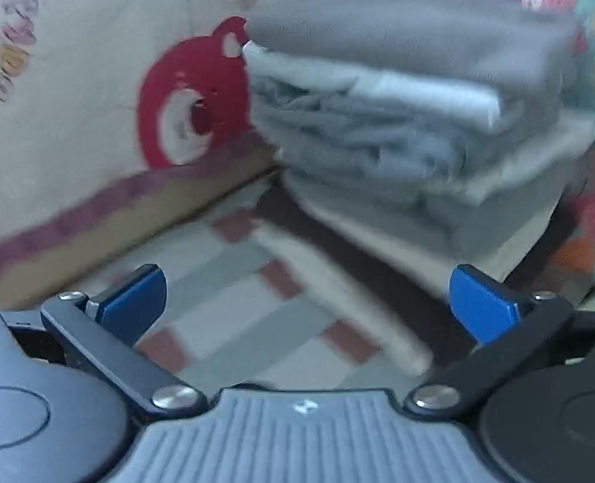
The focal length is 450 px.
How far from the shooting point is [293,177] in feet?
1.679

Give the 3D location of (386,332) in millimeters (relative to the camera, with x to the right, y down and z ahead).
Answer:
(95, 100, 471)

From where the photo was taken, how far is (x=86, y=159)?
0.545m

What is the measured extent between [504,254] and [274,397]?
396 mm

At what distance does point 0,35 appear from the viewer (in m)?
0.396

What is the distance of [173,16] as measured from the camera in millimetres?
505

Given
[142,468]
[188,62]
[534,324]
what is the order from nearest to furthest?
[142,468] → [534,324] → [188,62]

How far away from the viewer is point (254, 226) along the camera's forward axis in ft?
2.313

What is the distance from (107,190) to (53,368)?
0.581 meters

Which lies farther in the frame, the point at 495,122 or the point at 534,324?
the point at 495,122

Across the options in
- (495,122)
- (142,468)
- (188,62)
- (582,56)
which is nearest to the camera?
(142,468)

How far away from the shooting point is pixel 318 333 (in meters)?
0.558

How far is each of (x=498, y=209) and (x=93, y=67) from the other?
1.598 feet

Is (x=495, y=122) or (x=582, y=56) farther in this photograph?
(x=582, y=56)

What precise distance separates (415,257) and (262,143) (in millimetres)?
379

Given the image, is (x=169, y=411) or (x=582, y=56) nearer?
(x=169, y=411)

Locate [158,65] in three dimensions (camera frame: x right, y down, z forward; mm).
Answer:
(-184, -225, 530)

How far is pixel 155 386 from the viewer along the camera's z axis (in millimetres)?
68

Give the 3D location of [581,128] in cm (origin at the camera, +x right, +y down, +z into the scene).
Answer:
(30.6, -10.9, 39.5)

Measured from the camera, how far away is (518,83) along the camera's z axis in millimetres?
261

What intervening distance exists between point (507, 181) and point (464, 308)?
237mm

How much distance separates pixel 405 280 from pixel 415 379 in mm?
126

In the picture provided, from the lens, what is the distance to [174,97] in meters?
0.564
